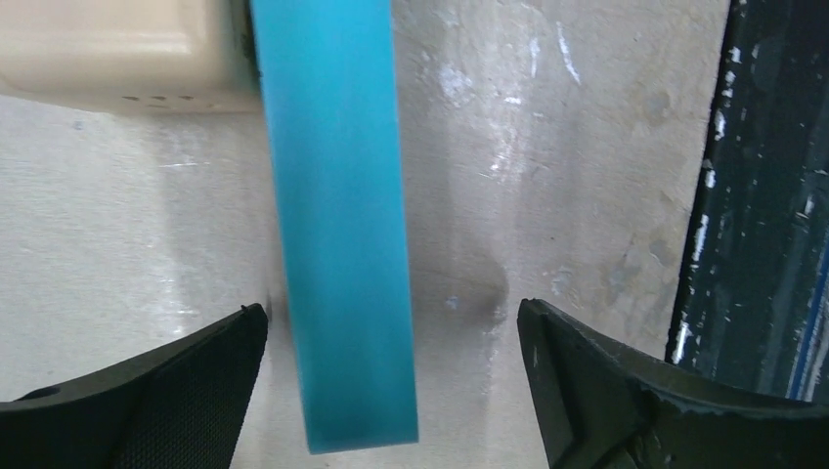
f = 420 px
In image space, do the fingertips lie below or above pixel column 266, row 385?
above

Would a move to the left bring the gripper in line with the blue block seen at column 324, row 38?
yes

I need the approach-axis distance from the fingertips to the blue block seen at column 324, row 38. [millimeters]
15

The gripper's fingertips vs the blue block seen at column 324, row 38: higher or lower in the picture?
lower

